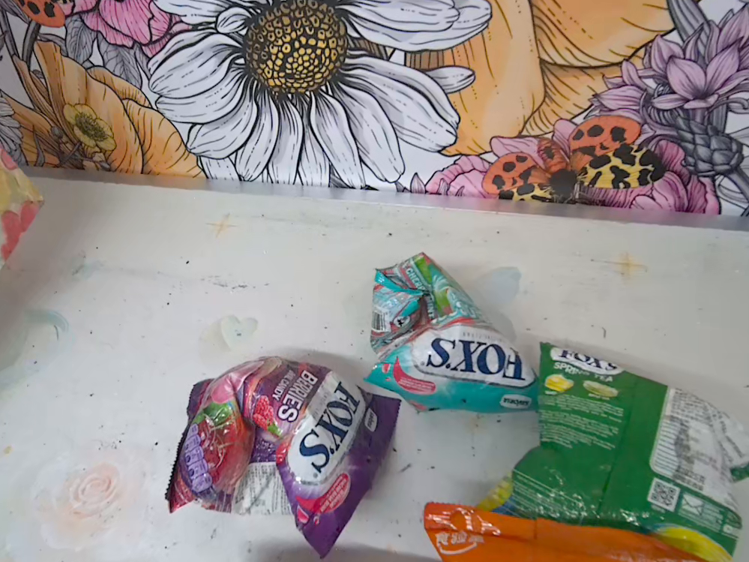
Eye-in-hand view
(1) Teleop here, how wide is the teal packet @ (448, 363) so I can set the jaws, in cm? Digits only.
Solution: 9.3
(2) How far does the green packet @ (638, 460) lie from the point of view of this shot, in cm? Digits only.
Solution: 26.3
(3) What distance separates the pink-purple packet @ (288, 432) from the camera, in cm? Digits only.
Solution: 29.5
